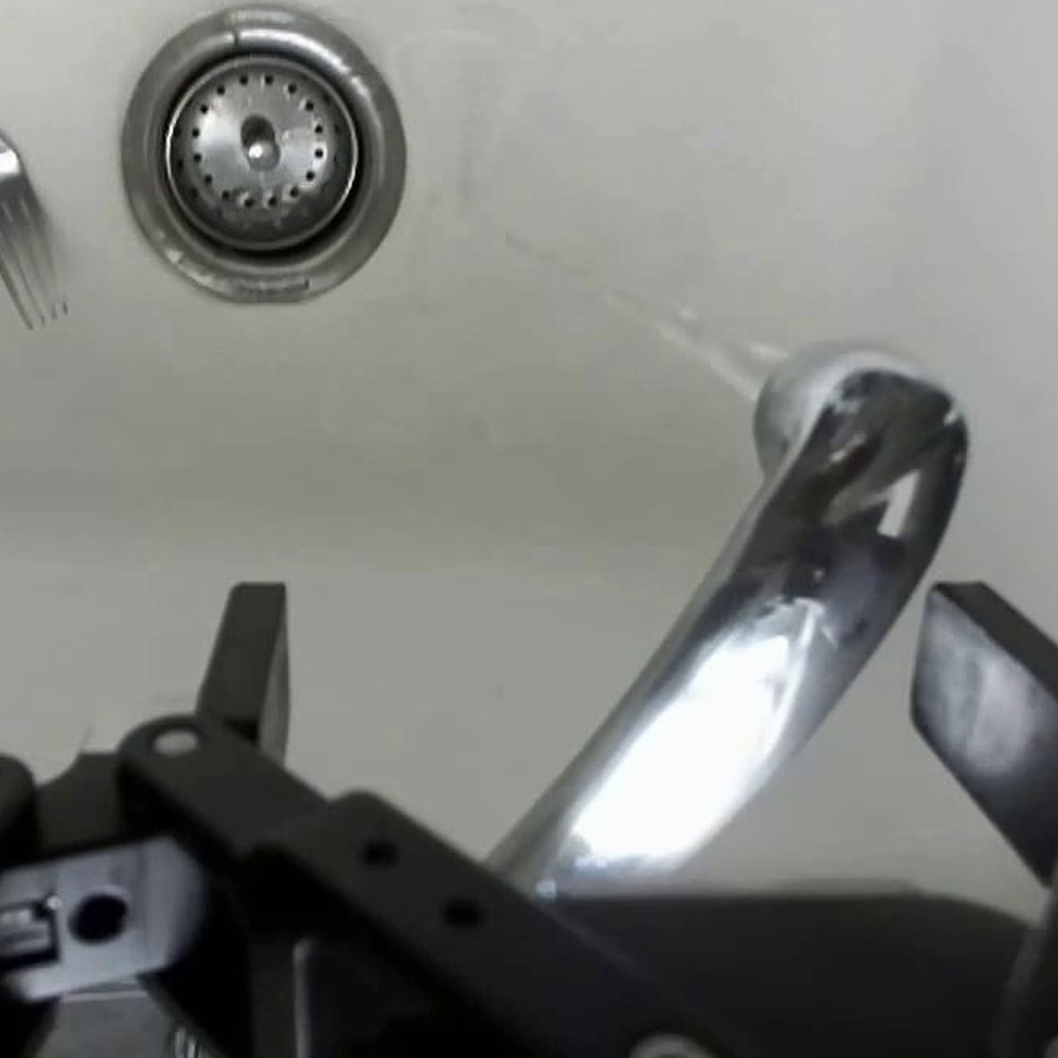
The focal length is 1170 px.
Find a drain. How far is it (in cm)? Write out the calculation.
Location: (260, 132)
Opposite edges: (263, 8), (263, 300)
Span in the image = 300 - 8 = 292 px
Physical span ~ 11.4 cm
Distance = focal length * physical span / span in the image = 1170 * 11.4 / 292 = 45.7 cm
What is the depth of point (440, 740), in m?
0.489
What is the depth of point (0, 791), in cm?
10.6
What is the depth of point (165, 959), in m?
0.116
